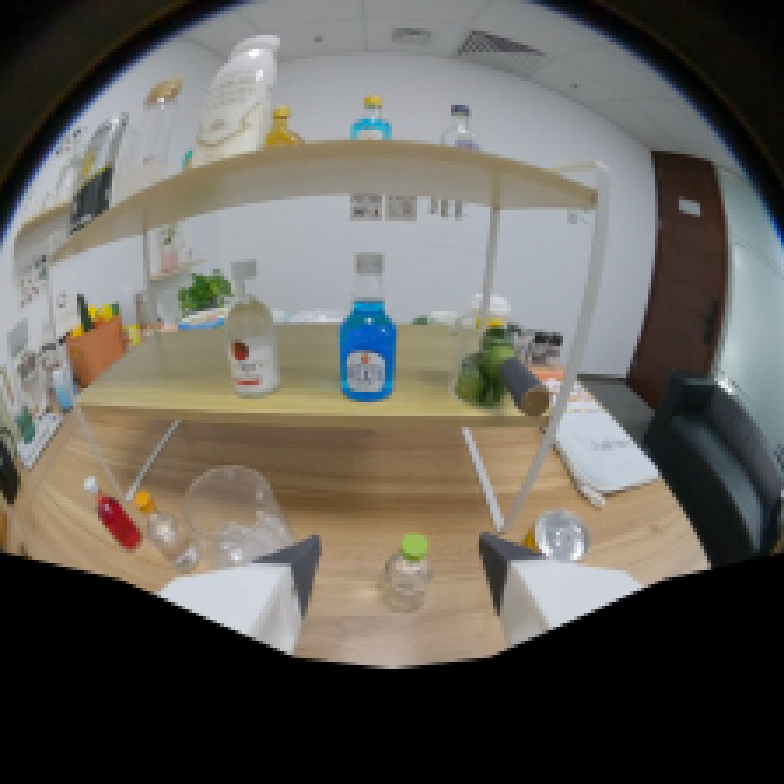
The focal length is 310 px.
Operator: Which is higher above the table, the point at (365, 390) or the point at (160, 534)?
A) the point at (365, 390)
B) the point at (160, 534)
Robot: A)
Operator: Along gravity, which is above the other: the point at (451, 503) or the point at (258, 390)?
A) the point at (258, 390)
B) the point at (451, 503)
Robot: A)
